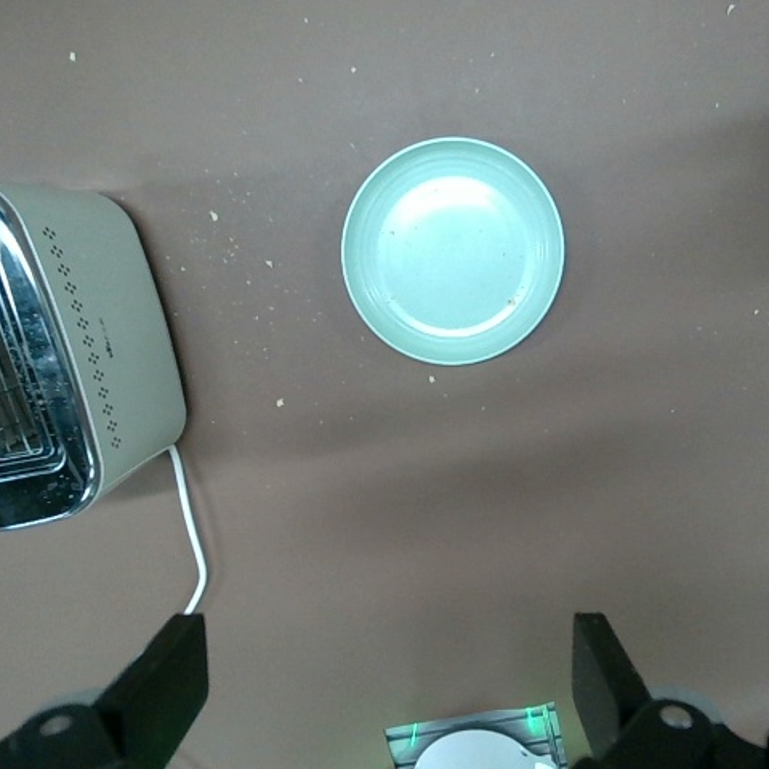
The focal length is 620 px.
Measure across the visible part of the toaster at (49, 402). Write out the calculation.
Physical span: about 24.4 cm
Edge pixels: (49, 189), (49, 519)
Span in the image = 519 - 189 = 330 px
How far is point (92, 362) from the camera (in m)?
0.453
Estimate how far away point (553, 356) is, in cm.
59.6
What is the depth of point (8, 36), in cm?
53.9
